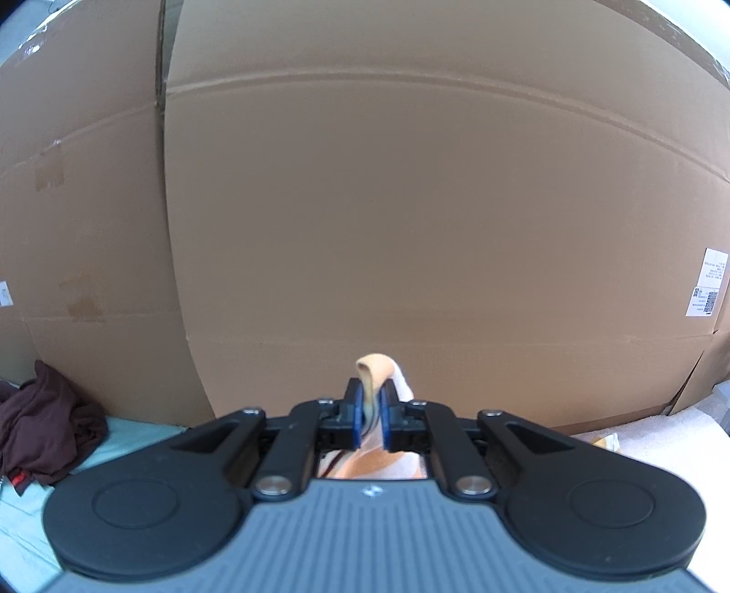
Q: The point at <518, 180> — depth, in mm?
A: 258 millimetres
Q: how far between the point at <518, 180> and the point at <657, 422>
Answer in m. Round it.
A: 0.38 metres
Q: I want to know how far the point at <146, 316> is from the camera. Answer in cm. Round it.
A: 33 centimetres
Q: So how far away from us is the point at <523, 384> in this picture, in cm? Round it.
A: 36 centimetres
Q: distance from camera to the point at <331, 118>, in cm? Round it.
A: 24 centimetres
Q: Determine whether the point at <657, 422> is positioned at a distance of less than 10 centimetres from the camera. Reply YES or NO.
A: NO
